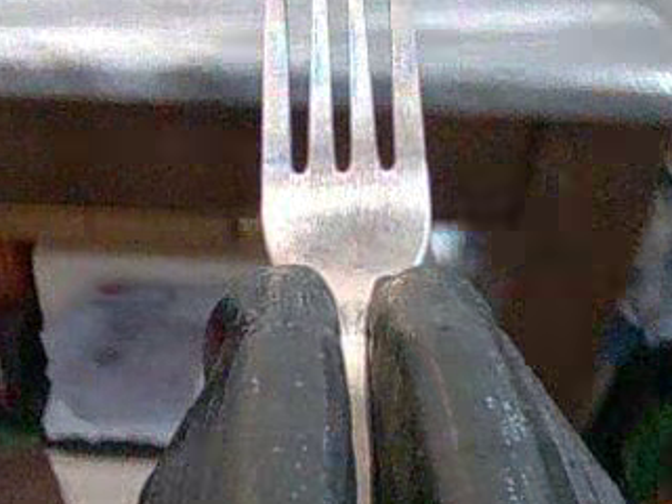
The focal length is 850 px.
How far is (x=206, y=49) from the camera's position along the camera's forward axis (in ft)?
1.209

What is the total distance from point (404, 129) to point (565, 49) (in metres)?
0.296

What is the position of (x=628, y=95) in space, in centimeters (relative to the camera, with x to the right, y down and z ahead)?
(12.5, -6.7, 38.1)

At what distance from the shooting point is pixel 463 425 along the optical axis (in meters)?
0.067

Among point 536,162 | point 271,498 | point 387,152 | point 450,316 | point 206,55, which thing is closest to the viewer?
point 271,498

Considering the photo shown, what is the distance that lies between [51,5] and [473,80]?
0.677 ft

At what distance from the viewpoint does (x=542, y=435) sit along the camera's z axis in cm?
6.8

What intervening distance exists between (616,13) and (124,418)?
581 mm

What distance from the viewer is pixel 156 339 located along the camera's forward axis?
89.9 cm

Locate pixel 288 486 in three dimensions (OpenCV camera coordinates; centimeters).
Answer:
(-0.3, 1.7, 6.1)

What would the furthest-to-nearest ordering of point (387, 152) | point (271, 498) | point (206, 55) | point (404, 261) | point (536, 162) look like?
point (536, 162), point (206, 55), point (387, 152), point (404, 261), point (271, 498)

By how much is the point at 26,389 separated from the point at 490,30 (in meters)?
0.895

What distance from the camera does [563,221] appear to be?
442mm

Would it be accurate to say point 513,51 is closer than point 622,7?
Yes

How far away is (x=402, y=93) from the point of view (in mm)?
137

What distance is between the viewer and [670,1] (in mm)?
551

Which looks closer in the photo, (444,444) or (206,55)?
(444,444)

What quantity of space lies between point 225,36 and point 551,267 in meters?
0.207

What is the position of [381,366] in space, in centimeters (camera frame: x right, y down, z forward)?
(0.4, 1.1, 8.3)

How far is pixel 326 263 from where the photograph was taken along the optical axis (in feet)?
0.366

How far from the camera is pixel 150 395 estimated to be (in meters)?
0.840

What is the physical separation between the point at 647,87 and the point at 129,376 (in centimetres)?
62.1

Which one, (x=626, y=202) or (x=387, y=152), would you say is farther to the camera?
(x=626, y=202)
